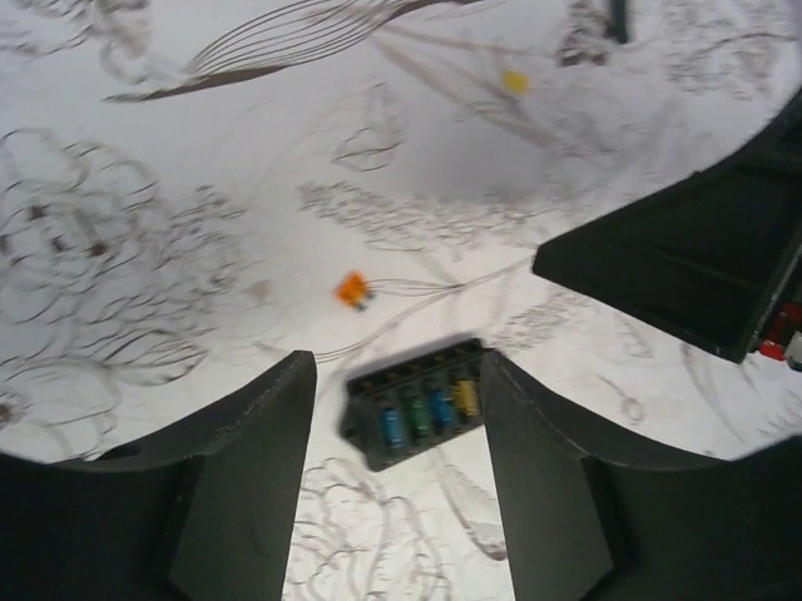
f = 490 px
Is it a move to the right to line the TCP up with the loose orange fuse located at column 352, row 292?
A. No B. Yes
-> A
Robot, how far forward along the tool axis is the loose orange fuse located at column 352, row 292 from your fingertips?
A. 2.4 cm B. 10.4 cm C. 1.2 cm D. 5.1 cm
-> B
